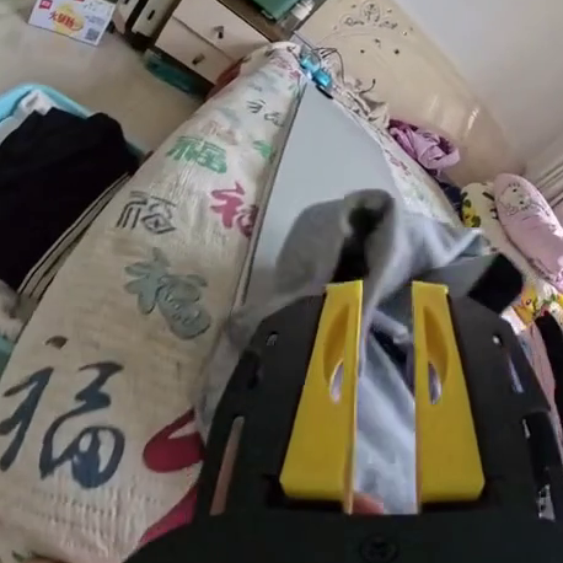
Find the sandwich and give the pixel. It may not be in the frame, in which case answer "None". None
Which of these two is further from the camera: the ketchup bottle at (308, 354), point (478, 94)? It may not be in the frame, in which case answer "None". None
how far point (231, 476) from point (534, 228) It's about 177.2 cm.
